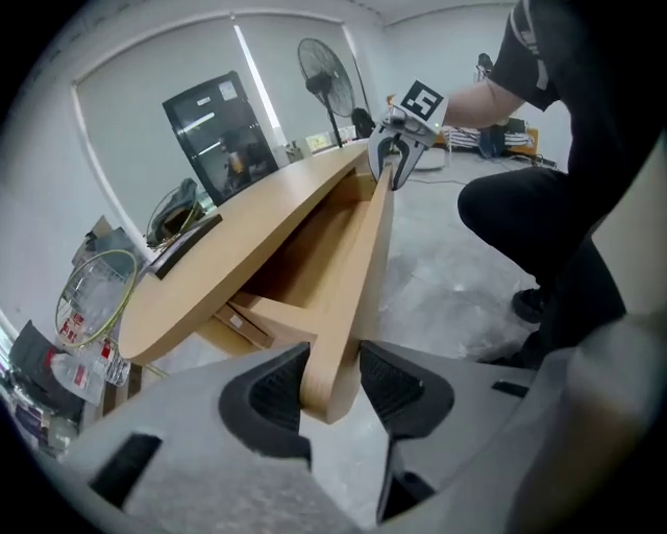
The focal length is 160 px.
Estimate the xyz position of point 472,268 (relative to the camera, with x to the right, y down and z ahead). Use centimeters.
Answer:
(57.3, 1.4, 51.9)

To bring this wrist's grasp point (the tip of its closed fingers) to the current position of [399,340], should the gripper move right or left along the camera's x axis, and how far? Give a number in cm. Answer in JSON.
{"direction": "right", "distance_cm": 20.4}

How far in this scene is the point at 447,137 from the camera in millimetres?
1131

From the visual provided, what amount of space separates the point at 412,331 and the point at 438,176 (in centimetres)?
143.9

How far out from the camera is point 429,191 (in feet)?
3.353

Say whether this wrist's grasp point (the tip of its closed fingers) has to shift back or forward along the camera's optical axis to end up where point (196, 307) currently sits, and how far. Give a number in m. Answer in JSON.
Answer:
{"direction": "back", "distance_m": 0.024}

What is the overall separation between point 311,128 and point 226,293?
232.9 cm

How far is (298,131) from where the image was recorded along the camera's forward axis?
1552 mm

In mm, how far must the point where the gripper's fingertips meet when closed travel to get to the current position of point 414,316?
479

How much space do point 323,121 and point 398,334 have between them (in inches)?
97.10

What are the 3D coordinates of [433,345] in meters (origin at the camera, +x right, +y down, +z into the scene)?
(0.306, 0.247, 0.401)

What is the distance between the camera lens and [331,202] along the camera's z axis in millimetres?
380

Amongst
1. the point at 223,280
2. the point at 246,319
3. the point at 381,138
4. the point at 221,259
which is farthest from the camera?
the point at 381,138

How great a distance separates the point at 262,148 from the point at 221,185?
28.5cm

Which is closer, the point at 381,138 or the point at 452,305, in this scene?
the point at 381,138

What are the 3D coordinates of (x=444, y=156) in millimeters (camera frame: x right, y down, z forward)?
(1286, -1246, 1368)

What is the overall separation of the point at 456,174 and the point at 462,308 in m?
1.414

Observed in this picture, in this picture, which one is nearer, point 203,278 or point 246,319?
point 203,278

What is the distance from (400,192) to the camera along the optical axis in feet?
3.698

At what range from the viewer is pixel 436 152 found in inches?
58.23

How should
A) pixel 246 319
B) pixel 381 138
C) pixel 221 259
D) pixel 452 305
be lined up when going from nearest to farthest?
1. pixel 221 259
2. pixel 246 319
3. pixel 381 138
4. pixel 452 305

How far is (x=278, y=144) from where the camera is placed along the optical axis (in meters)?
1.490

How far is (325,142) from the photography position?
6.008 ft

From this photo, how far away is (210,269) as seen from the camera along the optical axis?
4.61 inches

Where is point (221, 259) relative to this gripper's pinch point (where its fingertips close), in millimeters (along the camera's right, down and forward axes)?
(-107, -59, 13)

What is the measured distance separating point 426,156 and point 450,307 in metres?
1.898

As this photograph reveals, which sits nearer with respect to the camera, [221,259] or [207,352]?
[221,259]
